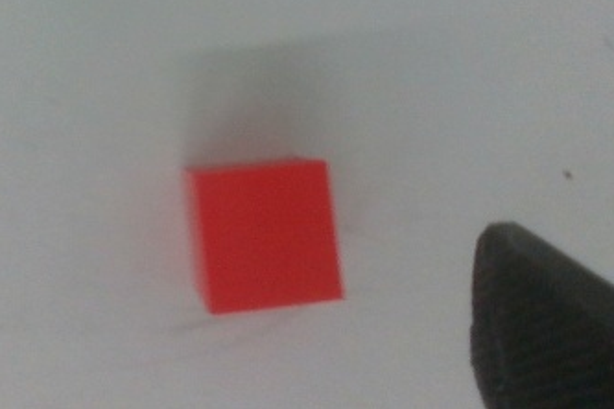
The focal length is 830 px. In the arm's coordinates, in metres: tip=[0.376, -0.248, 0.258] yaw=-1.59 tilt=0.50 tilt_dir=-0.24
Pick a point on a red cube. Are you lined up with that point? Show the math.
Red cube: pixel (262, 207)
Going straight down, the gripper lands at: (162, 217)
Gap right in the image ≈ 0.028 m
Gap up in the image ≈ 0.006 m
Image right, in the arm's axes = (cos(yaw), sin(yaw)) = (cos(-1.59), sin(-1.59)) = (-0.019, -1.000)
Image up, in the arm's axes = (-sin(yaw), cos(yaw)) = (1.000, -0.019)
Move = gap right × image right + gap up × image up = 0.028 × (-0.019, -1.000) + 0.006 × (1.000, -0.019) = (0.005, -0.028) m
Goal = tip + move = (0.376, -0.248) + (0.005, -0.028) = (0.381, -0.276) m
Length of the move = √(0.005² + (-0.028)²) = 0.028 m
Lined up (within 0.02 m)? 0.028 ≥ 0.02, so no
